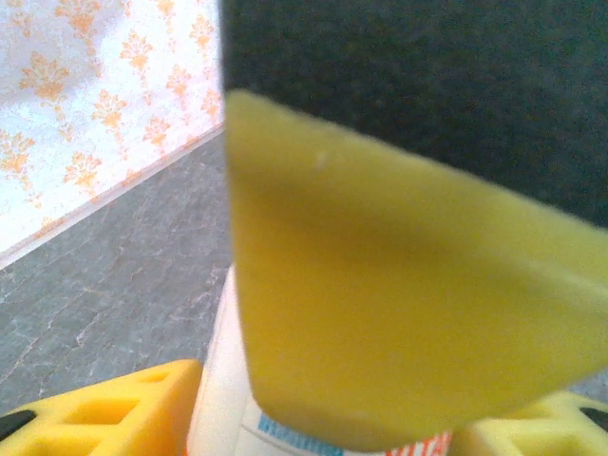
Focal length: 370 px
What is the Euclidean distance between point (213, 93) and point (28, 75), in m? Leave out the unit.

0.332

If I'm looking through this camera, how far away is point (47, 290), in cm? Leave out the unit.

39.3

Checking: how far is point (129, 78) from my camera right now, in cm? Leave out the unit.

53.7

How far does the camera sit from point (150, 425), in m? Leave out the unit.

0.063

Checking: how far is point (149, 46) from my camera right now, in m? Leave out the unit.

0.550

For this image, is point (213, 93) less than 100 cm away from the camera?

Yes

